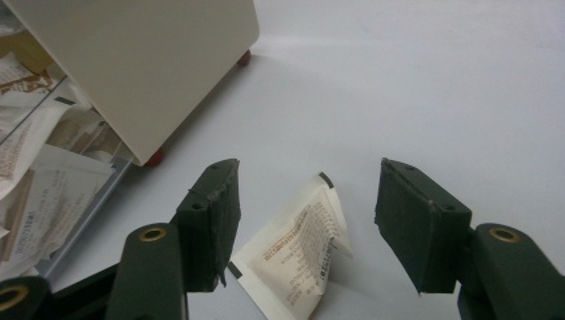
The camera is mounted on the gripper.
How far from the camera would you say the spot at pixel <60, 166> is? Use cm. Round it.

14 cm.

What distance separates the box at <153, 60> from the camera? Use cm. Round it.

16 cm.

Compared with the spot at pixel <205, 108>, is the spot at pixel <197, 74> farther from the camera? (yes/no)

No.

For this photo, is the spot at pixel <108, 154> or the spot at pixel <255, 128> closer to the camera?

The spot at pixel <108, 154>.

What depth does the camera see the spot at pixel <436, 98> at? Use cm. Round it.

20 cm.

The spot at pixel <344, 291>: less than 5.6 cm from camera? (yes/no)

No.

